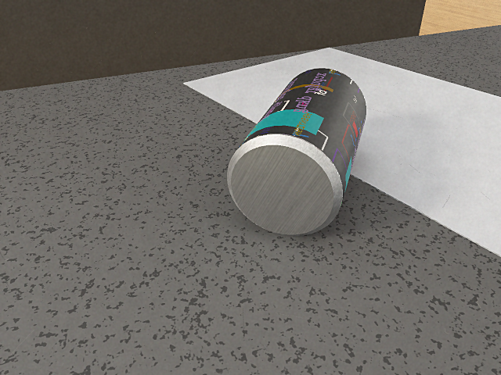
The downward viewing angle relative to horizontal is 34°.
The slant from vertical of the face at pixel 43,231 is 90°.
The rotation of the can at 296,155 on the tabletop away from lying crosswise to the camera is 71°.
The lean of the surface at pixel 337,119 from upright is 51°.
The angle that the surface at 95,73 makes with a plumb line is 0°.
